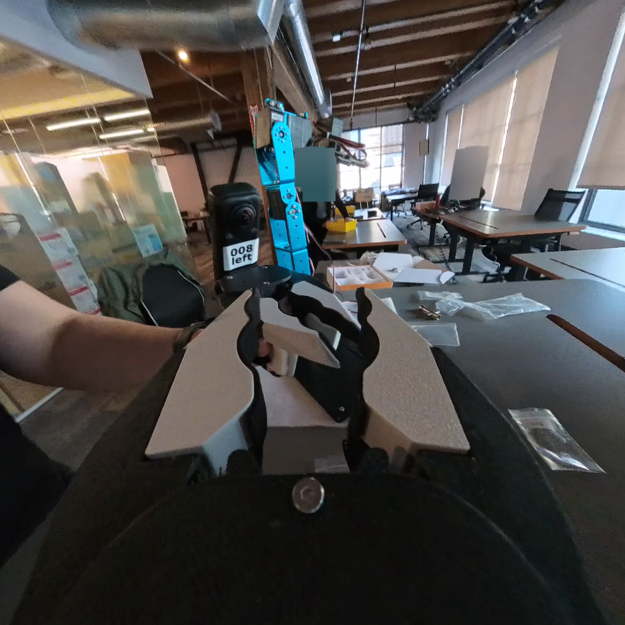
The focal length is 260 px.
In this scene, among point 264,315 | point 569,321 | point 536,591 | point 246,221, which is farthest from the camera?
point 569,321

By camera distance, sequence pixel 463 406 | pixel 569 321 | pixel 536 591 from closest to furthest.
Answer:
1. pixel 536 591
2. pixel 463 406
3. pixel 569 321

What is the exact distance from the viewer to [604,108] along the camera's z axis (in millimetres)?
3330

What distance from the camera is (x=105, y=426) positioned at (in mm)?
1733

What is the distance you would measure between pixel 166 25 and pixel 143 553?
3355 millimetres

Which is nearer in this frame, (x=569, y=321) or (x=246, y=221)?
(x=246, y=221)

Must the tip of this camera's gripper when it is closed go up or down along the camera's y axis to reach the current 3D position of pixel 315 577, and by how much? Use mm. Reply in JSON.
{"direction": "down", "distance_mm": 54}

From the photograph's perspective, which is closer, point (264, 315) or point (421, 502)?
point (421, 502)

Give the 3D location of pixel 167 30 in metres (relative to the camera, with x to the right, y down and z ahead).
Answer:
(-1.186, -2.309, 2.144)

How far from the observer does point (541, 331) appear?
0.393 metres

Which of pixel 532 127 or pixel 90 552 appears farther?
pixel 532 127

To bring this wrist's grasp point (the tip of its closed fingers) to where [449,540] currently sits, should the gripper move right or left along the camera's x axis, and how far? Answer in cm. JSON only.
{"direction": "right", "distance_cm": 2.5}

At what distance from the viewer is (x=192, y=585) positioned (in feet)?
0.131

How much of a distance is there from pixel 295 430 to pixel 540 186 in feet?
19.199

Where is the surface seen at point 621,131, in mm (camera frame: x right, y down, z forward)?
(3749, -2193, 3180)

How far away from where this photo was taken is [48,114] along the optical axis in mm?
2188

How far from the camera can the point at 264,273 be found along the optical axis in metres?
0.267

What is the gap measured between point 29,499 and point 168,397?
35.0 cm

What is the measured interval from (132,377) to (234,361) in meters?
0.309

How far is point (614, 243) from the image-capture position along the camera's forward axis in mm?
3139

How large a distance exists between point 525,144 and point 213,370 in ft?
22.103

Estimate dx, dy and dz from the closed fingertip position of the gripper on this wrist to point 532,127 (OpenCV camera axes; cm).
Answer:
(379.0, -317.0, 435.8)

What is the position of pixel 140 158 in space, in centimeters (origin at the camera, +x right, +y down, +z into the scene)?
(-203.0, -182.6, 309.9)

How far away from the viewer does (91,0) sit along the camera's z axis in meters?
2.056

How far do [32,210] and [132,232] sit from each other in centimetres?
93.6

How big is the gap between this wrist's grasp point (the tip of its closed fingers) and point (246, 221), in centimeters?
12.4

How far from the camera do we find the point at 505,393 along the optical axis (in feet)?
0.969
